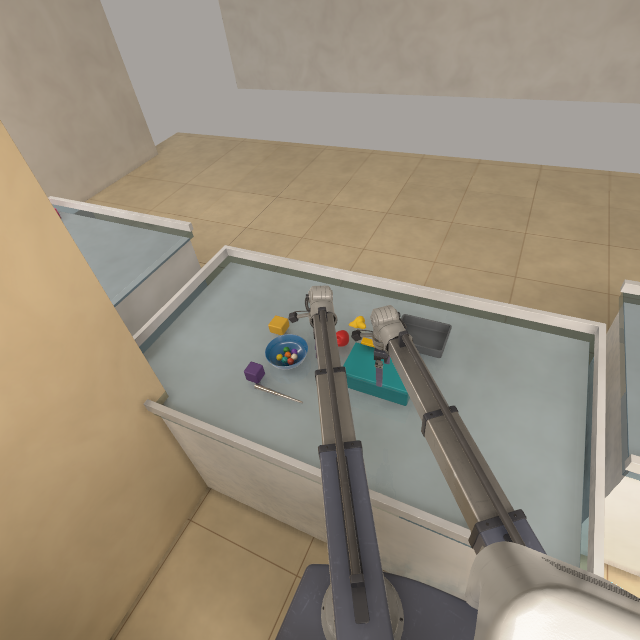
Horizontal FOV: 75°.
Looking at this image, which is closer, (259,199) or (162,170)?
(259,199)

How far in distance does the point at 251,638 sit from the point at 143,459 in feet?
2.83

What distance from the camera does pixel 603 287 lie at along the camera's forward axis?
116.12 inches

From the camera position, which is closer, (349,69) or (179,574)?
(179,574)

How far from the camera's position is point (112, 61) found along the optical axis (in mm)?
4663

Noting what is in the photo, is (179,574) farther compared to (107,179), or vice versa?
(107,179)

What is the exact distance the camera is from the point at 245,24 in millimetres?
6495

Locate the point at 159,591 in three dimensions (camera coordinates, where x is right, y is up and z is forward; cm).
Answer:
(-72.0, -121.8, 188.1)

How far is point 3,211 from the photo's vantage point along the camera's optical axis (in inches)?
40.35

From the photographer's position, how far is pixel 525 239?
11.255ft

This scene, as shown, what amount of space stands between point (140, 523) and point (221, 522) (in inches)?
16.71

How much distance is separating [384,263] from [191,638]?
104.32 inches

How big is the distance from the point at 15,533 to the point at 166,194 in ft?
13.31

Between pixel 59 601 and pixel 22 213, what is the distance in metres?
1.33

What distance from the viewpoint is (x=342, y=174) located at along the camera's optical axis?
458.3cm

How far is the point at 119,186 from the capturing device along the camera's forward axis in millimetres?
4949

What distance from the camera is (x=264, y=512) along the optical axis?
2.06m

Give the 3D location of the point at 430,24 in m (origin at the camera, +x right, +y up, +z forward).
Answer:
(1.443, 3.860, 5.477)

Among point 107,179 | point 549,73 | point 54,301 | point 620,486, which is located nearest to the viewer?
point 54,301

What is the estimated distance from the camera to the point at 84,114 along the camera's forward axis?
451.9 cm

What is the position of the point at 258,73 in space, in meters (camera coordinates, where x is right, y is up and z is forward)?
(-1.018, 4.080, 6.941)

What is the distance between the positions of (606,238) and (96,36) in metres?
5.32

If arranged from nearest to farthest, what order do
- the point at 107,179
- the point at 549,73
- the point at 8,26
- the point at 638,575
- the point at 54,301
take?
the point at 54,301 → the point at 638,575 → the point at 8,26 → the point at 107,179 → the point at 549,73
